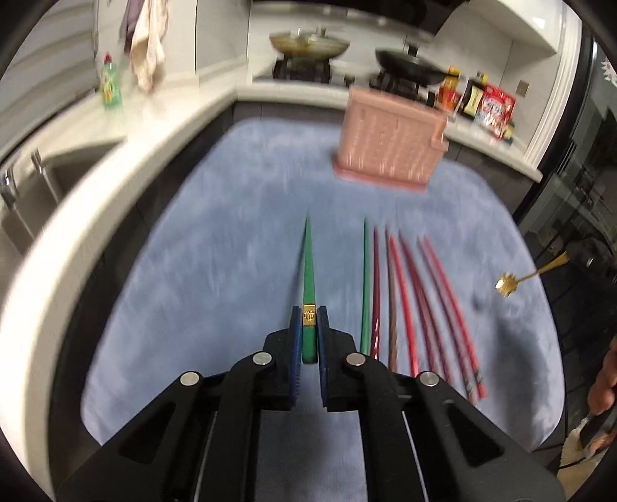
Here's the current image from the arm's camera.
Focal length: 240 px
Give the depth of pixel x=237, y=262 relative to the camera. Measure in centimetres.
25.3 centimeters
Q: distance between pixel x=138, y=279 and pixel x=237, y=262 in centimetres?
12.3 centimeters
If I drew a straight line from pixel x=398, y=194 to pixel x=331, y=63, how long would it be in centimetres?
101.2 centimeters
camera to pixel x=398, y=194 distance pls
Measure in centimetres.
38.2 centimeters
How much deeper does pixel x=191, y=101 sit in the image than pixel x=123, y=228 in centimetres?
20.0 centimeters
